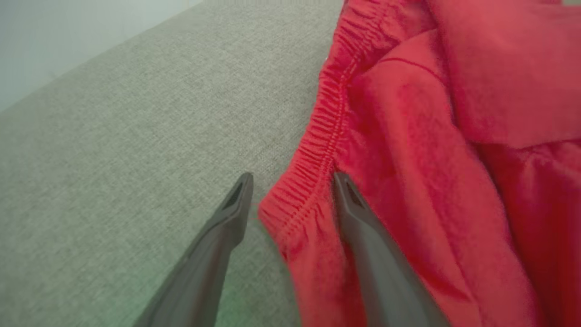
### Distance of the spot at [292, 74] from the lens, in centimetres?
Somewhere near 15.4cm.

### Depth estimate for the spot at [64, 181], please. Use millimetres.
Around 116mm.

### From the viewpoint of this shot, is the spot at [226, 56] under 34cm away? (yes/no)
yes

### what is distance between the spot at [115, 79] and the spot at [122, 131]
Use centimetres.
Approximately 5.8cm.

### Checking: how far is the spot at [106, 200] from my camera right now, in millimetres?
109mm or so.

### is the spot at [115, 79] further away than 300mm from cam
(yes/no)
no

